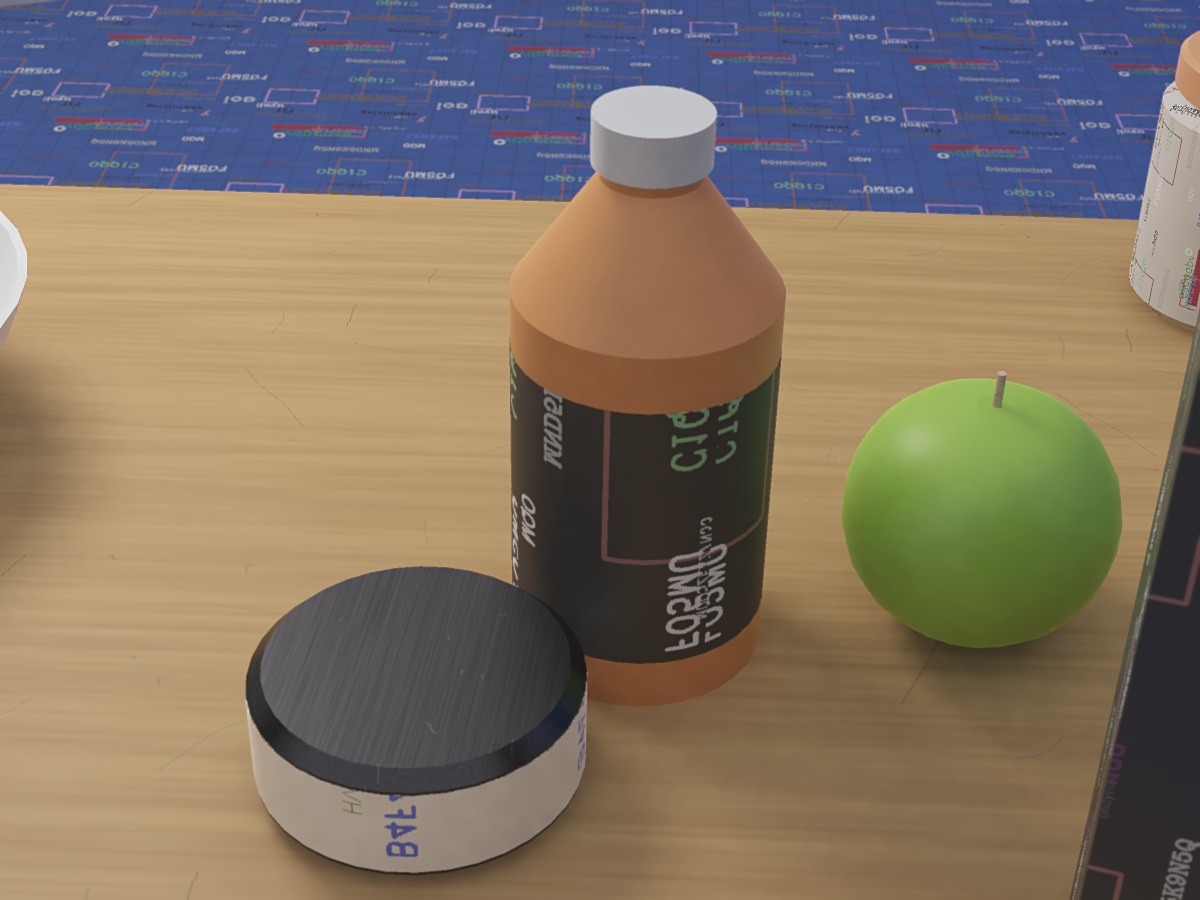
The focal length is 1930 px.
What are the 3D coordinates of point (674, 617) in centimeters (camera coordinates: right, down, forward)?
(1.9, 4.4, 50.5)

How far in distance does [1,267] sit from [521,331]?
234 mm

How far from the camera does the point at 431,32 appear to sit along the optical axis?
3332 millimetres

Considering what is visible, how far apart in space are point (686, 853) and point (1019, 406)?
0.149 metres

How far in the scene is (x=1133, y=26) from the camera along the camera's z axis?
3411 millimetres

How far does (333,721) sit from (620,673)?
3.43 inches

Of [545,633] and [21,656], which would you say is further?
[21,656]

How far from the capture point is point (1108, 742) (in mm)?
401

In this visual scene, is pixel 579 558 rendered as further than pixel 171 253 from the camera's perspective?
No

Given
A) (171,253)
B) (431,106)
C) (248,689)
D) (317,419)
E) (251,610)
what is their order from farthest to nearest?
(431,106) > (171,253) > (317,419) > (251,610) > (248,689)

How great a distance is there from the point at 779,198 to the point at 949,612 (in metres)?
2.360

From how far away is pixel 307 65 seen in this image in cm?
320.5

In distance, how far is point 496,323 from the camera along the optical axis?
2.256 ft

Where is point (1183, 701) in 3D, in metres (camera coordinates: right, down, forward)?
(0.106, 0.045, 0.350)

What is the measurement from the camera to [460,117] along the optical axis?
3.045m

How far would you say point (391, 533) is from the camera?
58.3cm

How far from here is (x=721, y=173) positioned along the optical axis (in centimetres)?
289.6
